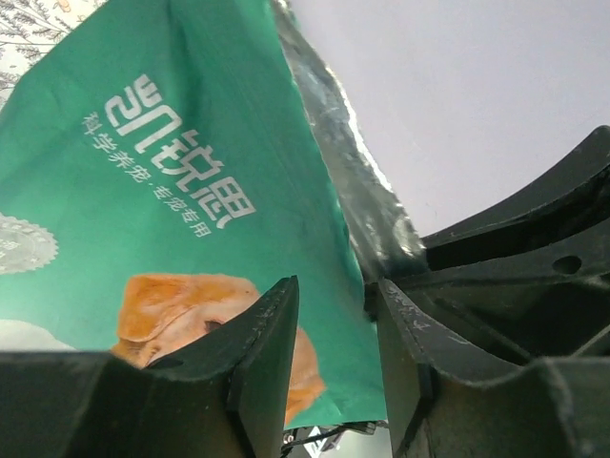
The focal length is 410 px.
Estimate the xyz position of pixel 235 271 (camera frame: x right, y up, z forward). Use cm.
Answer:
(-2.8, -1.8, 17.2)

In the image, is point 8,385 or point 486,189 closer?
point 8,385

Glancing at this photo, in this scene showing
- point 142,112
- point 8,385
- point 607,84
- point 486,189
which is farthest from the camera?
point 486,189

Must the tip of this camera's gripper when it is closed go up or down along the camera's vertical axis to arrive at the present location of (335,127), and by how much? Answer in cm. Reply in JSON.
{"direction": "up", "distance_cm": 5.3}

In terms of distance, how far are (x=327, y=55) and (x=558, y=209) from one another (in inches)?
24.76

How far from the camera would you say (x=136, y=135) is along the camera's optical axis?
0.150 meters

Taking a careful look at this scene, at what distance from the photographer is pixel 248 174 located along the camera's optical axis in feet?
0.480

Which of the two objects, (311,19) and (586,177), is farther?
(311,19)

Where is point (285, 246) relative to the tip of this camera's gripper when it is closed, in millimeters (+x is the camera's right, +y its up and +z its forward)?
(-18, 14, 8)

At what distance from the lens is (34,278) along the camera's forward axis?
0.669 ft

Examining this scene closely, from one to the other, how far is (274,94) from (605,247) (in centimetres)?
11.6

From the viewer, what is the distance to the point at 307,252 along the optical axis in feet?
0.501

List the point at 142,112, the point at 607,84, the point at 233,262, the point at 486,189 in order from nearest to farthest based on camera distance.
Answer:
the point at 142,112 → the point at 233,262 → the point at 607,84 → the point at 486,189

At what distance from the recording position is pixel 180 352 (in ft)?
0.269

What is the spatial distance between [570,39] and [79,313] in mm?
624

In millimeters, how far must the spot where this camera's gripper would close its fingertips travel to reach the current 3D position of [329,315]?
20

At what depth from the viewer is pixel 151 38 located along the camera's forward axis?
0.131m

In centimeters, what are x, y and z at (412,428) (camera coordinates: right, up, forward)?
(1.8, -3.4, 6.7)

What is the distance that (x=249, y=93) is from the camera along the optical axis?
127 millimetres

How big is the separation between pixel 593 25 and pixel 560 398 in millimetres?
640

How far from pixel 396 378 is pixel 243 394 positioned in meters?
0.036

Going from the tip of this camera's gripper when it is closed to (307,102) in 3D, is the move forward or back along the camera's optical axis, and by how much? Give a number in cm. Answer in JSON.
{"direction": "back", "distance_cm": 2.0}

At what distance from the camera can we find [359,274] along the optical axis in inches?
5.74

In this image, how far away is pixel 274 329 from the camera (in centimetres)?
9.7

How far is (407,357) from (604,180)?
12.2 cm

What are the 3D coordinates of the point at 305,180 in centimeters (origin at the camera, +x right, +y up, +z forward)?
(0.0, 1.6, 13.5)

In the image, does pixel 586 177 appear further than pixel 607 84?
No
